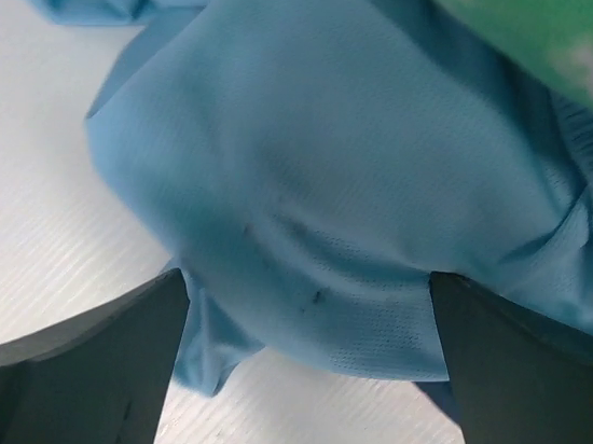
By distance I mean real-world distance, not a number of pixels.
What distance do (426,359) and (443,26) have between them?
106mm

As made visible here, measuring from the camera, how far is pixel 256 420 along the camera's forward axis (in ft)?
0.58

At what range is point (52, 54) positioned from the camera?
0.18 m

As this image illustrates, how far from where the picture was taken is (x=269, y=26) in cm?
12.7

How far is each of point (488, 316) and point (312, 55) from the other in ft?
0.29

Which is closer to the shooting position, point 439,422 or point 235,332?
point 235,332

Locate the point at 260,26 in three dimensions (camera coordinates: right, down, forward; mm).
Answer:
(-11, -59, 127)

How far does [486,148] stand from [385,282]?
2.05 inches

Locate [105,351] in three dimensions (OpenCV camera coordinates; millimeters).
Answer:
(-42, 28, 92)

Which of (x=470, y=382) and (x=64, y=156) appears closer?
(x=470, y=382)

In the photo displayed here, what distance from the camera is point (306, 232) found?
0.14 meters

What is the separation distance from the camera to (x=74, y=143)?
0.18 meters

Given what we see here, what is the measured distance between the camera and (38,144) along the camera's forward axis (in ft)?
0.59

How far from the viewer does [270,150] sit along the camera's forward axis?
5.16 inches

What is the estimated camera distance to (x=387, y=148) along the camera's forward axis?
0.416 ft

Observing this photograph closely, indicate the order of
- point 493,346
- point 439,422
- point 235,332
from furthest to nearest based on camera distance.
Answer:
point 439,422 > point 235,332 > point 493,346

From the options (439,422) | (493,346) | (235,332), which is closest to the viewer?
(493,346)

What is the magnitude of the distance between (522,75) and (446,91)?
0.02 metres

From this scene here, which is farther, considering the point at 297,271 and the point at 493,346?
the point at 297,271

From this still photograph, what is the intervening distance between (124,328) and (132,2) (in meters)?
0.13

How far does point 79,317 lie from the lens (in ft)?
0.33

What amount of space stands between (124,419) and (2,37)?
0.17 meters

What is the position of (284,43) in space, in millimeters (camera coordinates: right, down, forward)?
(-4, -53, 126)
